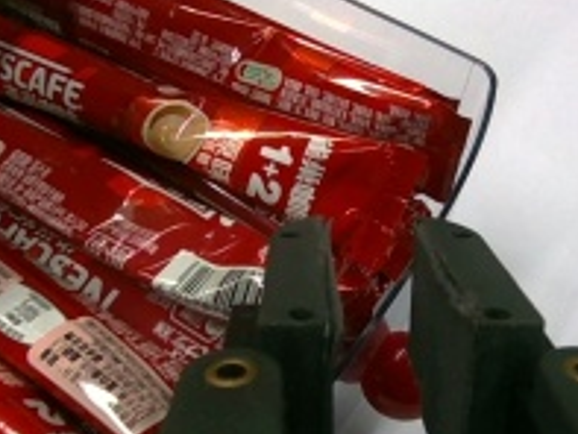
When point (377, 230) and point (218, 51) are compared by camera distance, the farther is point (218, 51).
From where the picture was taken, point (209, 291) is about 3.9 inches away.
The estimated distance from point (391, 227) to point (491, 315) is 1.8 inches.
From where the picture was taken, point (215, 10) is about 5.9 inches away.
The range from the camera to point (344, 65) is 5.3 inches.
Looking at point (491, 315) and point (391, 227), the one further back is point (391, 227).
